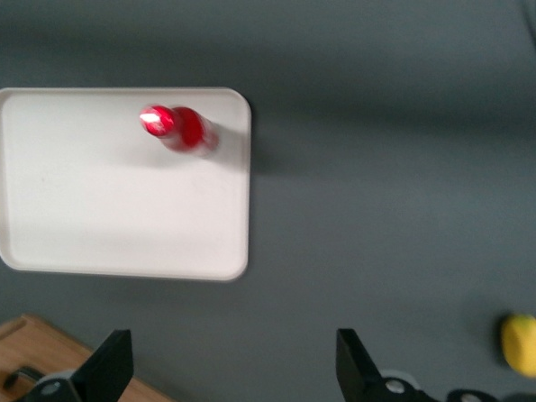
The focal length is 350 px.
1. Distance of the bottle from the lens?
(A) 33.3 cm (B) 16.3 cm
(A) 33.3 cm
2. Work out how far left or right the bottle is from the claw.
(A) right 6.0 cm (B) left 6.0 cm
(B) left 6.0 cm
